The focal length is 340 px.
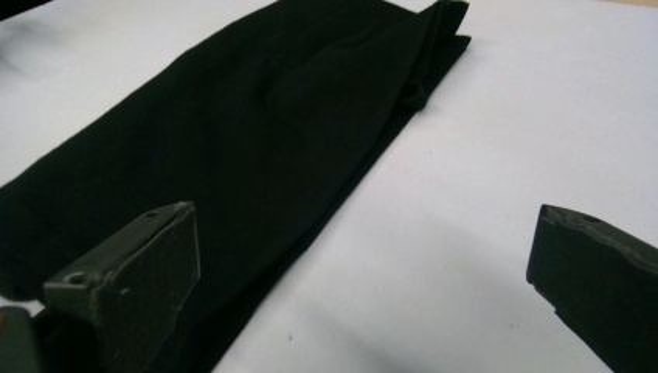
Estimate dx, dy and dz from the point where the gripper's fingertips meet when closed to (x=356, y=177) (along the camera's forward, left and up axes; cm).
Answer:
(9.3, -0.8, 1.2)

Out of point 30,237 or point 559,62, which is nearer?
point 30,237

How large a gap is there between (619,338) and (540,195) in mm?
128

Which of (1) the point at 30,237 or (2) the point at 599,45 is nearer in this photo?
(1) the point at 30,237

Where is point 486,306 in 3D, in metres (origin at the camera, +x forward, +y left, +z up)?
(0.148, -0.070, -0.053)

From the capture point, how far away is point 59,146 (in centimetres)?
23.3

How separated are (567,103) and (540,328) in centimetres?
15.7

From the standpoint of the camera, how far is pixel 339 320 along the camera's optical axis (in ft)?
0.504

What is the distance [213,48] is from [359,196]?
0.582ft

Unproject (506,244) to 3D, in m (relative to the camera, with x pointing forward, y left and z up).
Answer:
(0.165, -0.087, -0.029)

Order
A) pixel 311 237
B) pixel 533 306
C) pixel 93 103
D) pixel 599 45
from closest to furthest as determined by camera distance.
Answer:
pixel 533 306, pixel 311 237, pixel 599 45, pixel 93 103

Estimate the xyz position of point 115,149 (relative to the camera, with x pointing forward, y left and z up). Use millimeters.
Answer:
(223, 142, 24)

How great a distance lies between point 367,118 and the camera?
229 millimetres

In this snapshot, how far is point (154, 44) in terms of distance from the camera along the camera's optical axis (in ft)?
1.170

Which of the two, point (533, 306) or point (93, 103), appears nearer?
point (533, 306)

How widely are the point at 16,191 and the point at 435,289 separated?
0.261 meters

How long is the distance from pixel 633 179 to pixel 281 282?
0.634 ft

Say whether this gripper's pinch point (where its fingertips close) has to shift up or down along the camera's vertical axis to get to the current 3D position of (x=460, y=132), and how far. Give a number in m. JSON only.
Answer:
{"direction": "up", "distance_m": 0.041}

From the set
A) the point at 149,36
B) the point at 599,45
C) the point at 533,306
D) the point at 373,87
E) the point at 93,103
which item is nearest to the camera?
the point at 533,306

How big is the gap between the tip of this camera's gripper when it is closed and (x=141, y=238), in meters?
0.065

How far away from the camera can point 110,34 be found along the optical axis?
0.388m

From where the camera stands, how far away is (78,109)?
294 millimetres

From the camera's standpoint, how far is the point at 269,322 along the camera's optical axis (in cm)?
15.7

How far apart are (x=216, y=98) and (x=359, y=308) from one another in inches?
7.14

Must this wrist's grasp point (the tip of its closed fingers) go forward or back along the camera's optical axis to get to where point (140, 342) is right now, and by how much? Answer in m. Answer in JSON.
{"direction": "back", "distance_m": 0.050}

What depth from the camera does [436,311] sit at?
150 millimetres

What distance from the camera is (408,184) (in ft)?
0.646
